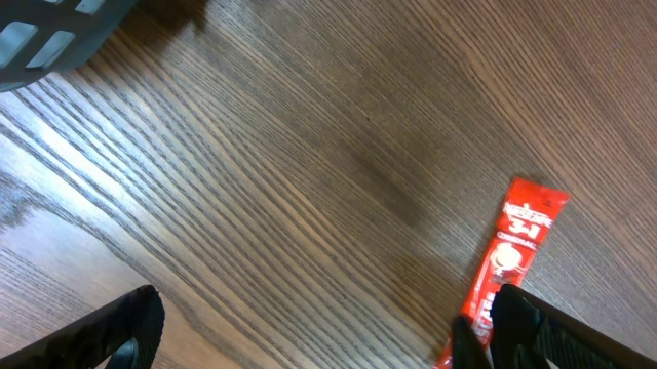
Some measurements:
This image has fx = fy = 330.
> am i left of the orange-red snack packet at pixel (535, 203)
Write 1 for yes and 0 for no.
1
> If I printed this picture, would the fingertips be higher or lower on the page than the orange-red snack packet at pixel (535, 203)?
Lower.
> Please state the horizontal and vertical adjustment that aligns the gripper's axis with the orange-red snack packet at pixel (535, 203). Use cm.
Right by 13.5 centimetres, then down by 3.4 centimetres.
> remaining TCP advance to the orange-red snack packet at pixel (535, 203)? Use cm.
Approximately 11.9 centimetres.
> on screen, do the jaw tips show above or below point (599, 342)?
Above.
